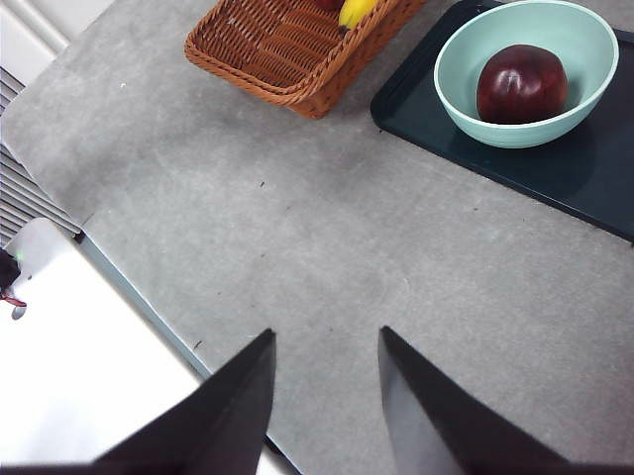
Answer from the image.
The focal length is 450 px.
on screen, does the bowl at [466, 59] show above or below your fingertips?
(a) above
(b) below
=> (a) above
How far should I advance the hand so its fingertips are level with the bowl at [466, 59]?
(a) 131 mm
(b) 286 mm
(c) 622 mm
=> (b) 286 mm
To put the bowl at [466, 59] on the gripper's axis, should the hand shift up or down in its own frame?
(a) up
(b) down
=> (a) up
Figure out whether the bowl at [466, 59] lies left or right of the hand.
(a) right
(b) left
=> (a) right
